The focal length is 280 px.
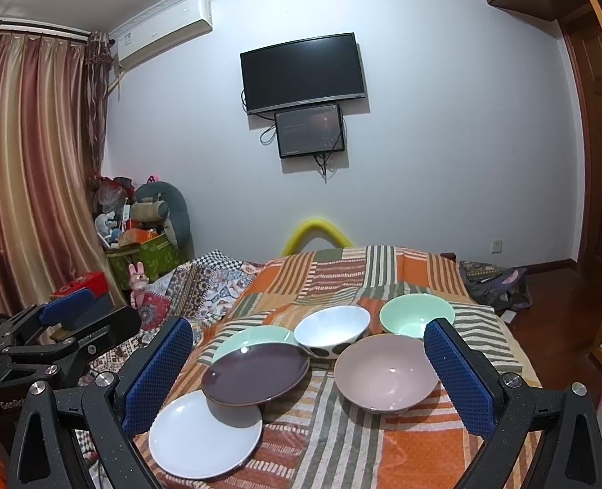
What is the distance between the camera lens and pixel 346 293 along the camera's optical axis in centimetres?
77.0

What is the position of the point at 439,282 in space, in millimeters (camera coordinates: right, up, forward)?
(430, -119, 782)

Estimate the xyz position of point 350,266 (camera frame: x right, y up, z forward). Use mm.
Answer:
(168, -74, 937)

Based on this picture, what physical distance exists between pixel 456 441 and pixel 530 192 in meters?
1.94

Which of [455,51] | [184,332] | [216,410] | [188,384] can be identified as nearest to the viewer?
[184,332]

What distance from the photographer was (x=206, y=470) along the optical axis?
0.27m

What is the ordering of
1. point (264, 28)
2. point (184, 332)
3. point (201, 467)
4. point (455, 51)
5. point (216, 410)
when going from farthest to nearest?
point (264, 28), point (455, 51), point (216, 410), point (201, 467), point (184, 332)

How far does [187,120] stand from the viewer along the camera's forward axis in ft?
5.63

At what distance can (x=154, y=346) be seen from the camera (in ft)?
0.29

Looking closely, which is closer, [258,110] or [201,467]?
[201,467]

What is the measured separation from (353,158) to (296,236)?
0.61 m

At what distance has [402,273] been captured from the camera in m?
0.82

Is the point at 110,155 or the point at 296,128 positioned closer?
the point at 296,128

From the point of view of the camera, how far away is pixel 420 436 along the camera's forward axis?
284 millimetres

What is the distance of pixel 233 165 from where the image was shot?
1.77m

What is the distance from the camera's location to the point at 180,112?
170.5cm

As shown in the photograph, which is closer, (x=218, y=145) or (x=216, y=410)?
(x=216, y=410)

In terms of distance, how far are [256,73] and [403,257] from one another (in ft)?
4.57

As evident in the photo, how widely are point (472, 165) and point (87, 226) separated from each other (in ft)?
8.52

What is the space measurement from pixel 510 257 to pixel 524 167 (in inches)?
26.17

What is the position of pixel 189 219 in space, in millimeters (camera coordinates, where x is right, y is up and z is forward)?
(-786, 174, 1843)

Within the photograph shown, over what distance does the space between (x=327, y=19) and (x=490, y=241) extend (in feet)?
6.08

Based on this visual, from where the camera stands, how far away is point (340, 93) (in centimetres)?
144.6
